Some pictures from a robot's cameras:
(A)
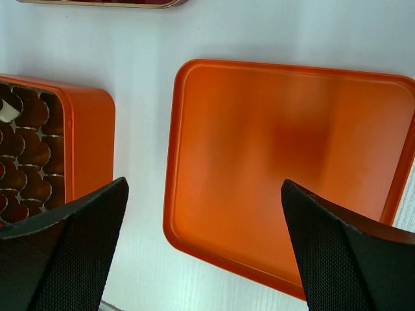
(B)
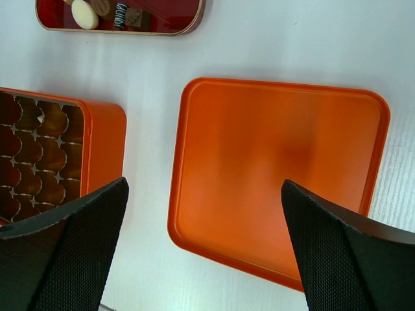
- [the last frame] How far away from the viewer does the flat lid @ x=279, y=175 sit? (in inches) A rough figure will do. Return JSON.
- {"value_in": 9}
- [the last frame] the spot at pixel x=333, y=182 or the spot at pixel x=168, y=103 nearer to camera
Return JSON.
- {"value": "spot at pixel x=333, y=182"}
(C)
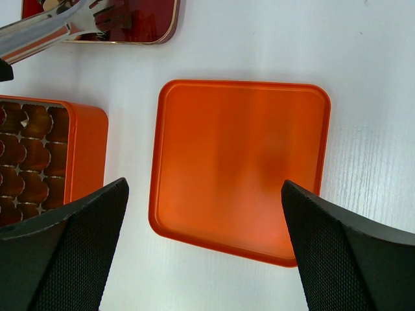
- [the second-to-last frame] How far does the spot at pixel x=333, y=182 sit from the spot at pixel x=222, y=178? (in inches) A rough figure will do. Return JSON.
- {"value_in": 4}
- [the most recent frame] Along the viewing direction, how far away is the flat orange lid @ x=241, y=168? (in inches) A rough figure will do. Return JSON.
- {"value_in": 11}
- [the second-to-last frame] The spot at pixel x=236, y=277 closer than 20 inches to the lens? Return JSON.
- {"value": true}
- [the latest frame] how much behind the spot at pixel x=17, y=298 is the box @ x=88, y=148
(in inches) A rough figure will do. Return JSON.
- {"value_in": 9}
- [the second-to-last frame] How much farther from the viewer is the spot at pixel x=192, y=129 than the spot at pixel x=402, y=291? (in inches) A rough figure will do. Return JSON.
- {"value_in": 8}
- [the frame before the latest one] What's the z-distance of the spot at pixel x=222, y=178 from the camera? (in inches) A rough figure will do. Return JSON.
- {"value_in": 10}
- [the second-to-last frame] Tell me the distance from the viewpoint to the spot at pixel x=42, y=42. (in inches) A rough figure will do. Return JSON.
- {"value_in": 14}
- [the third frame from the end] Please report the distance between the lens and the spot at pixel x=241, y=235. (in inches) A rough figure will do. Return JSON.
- {"value_in": 9}
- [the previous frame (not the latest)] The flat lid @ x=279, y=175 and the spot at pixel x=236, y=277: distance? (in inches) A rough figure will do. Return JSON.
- {"value_in": 5}
